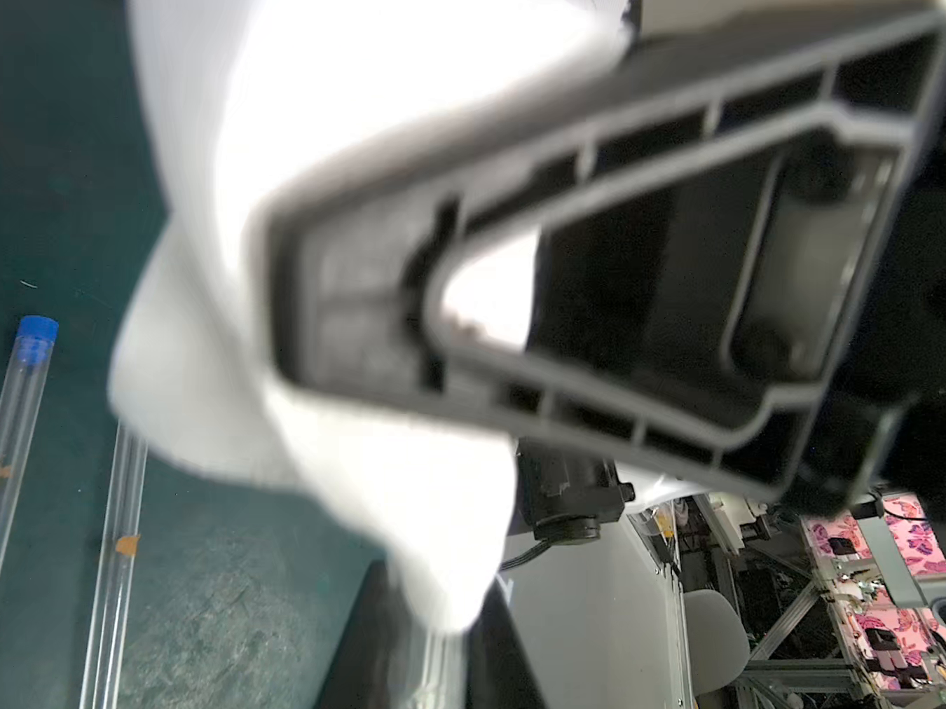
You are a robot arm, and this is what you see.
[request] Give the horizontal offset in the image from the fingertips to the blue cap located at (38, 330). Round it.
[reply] 7 inches left
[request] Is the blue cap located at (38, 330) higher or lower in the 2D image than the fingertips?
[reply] Higher
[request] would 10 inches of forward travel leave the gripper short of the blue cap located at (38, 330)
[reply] No
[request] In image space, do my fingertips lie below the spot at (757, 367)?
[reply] Yes
